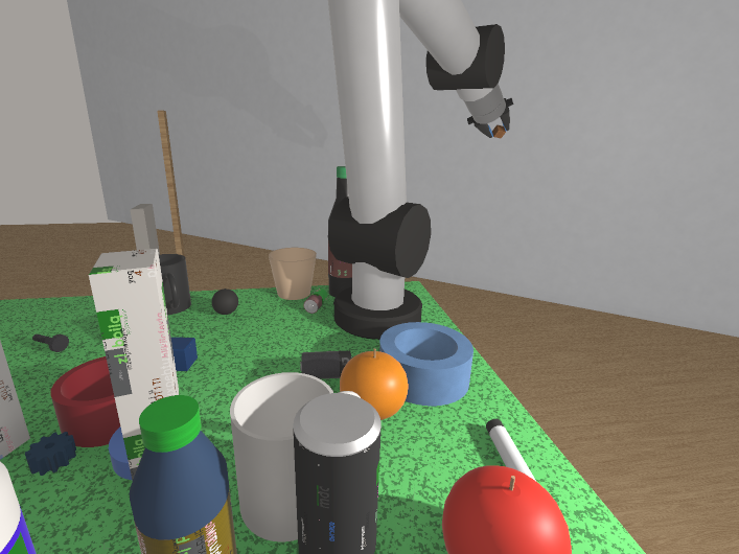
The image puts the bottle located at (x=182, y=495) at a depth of 21.4 cm.
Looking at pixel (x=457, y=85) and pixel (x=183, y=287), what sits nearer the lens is pixel (x=183, y=287).
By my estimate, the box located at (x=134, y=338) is 26.4 cm from the camera.
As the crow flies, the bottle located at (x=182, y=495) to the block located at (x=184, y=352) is 31.6 cm.
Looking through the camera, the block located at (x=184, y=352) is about 50.0 cm away.
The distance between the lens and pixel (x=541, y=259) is 270.3 cm.
